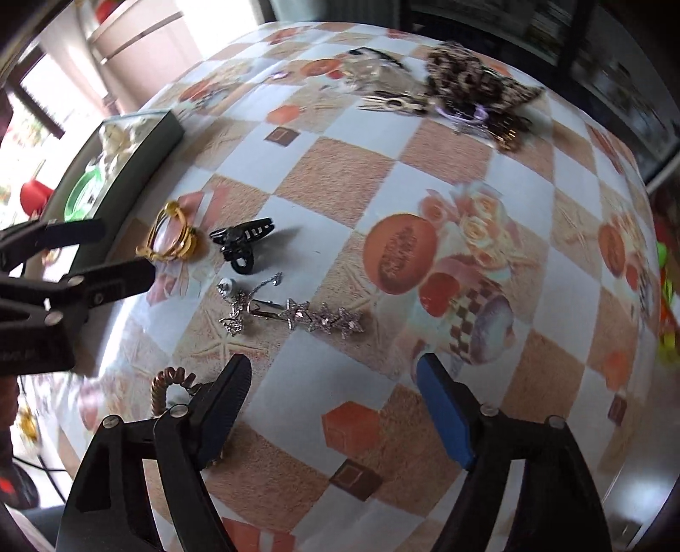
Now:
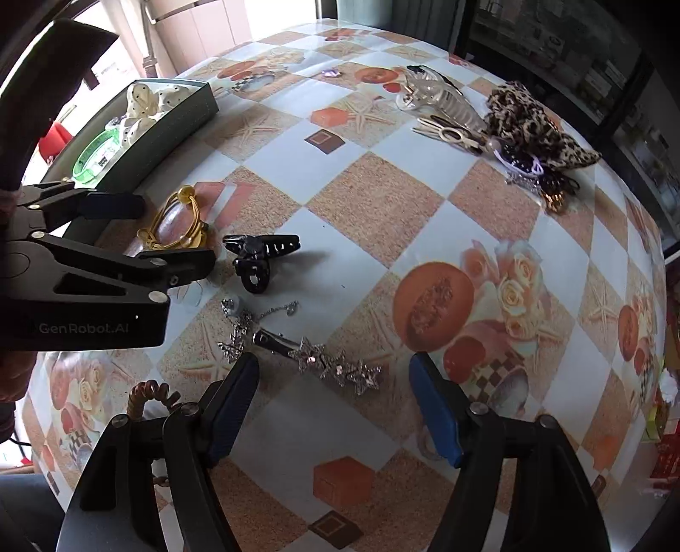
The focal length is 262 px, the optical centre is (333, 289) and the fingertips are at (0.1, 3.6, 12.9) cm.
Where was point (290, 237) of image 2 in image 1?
[265, 221]
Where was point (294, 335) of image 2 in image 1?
[282, 300]
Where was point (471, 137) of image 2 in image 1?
[414, 101]
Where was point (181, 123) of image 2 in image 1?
[154, 150]
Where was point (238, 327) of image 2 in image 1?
[235, 305]
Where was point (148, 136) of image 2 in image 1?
[128, 167]
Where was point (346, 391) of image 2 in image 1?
[335, 339]
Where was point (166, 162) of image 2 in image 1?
[149, 186]
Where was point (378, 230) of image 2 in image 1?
[339, 199]
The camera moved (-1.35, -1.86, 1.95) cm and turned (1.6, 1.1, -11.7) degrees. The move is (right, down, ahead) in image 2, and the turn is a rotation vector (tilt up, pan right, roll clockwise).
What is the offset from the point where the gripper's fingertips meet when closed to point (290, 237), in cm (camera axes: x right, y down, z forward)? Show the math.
In image 1: (265, 221)
Lens distortion: too large to triangulate
Depth ≈ 13.3 cm
Right of the camera = (x − centre x) × depth ÷ focal length = (290 − 333) × 13.3 ÷ 262 = -2.2 cm
Down from the camera = (y − centre y) × depth ÷ focal length = (237 − 289) × 13.3 ÷ 262 = -2.6 cm
From the fingertips = (right, down, depth) − fingertips = (-2.2, -2.6, 13.3) − (0.1, 3.6, 12.9) = (-2.3, -6.2, 0.4) cm
Between the fingers? no
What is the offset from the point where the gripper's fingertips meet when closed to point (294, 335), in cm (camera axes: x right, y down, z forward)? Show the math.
In image 1: (282, 300)
Lens distortion: small
Corrected for the turn = (282, 300) rotated by (-1.6, -1.1, 11.7) degrees = (275, 296)
Disparity in y = 296 − 335 = -39 px
Pixels from centre = 296 − 289 = 7 px
Depth = (focal length × move down − pixels from centre × move ahead) ÷ disparity = (262 × (-1.86) − 7 × 1.95) ÷ (-39) = (-487.32 − 13.65) ÷ (-39) = -500.97 ÷ (-39) = 12.8 cm
Right of the camera = (x − centre x) × depth ÷ focal length = (294 − 333) × 12.8 ÷ 262 = -1.9 cm
Down from the camera = (y − centre y) × depth ÷ focal length = (335 − 289) × 12.8 ÷ 262 = 2.2 cm
From the fingertips = (right, down, depth) − fingertips = (-1.9, 2.2, 12.8) − (0.1, 3.6, 12.9) = (-2.0, -1.4, -0.1) cm
Between the fingers? maybe
